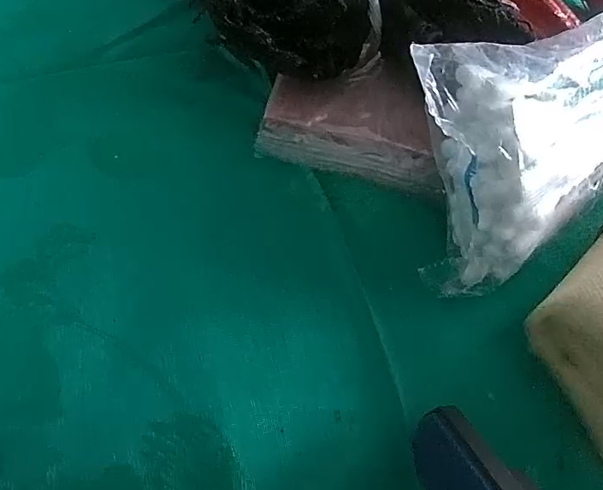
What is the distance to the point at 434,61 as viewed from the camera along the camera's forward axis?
4.52 inches

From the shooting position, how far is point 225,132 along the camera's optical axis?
168 millimetres

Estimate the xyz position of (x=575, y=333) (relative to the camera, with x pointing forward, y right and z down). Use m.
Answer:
(0.127, 0.075, 0.022)

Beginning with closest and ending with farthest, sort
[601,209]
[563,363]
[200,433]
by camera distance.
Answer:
1. [200,433]
2. [563,363]
3. [601,209]

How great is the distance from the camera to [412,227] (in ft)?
0.515

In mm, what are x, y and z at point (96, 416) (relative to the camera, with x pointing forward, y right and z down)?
(106, -44, 39)

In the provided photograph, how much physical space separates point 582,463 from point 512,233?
0.212 feet

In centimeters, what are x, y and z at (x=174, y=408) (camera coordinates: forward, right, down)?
(11.2, -2.7, 3.7)

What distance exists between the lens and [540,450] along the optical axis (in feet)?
0.393

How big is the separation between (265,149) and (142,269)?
0.186ft

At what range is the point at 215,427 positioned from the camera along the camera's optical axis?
0.111 meters

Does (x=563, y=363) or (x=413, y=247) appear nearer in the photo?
(x=563, y=363)

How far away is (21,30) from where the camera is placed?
0.627 ft

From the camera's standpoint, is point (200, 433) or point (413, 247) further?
point (413, 247)

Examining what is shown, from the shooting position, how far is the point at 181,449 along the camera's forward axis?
10.6 centimetres

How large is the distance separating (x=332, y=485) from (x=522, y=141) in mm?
91

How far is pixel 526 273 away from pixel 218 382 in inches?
3.91

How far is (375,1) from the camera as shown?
0.159 m

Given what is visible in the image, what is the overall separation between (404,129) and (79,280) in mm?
112

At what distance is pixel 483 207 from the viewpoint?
125 millimetres

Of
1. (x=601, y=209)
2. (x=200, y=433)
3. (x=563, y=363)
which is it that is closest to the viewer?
(x=200, y=433)

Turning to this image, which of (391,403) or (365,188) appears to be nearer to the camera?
(391,403)

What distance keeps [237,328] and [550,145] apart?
9.4 cm
